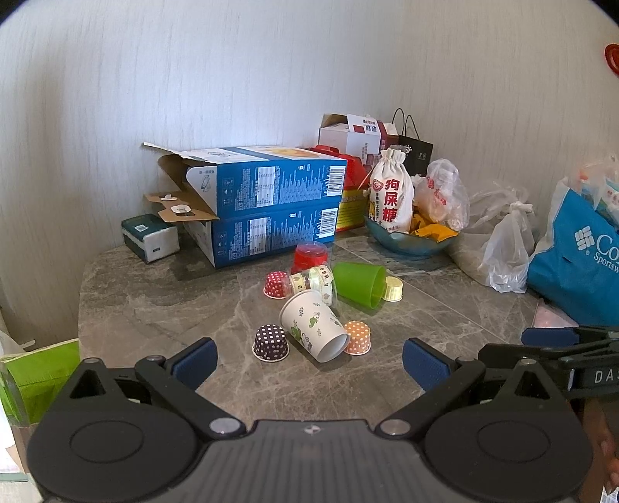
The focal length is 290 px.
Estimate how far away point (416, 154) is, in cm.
95.8
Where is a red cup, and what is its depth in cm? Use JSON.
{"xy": [312, 254], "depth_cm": 48.8}
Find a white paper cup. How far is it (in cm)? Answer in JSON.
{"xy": [306, 317], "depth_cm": 36.4}
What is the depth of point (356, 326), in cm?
39.6
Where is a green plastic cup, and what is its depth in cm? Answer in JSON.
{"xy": [359, 283], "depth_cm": 45.8}
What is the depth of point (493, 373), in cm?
8.4
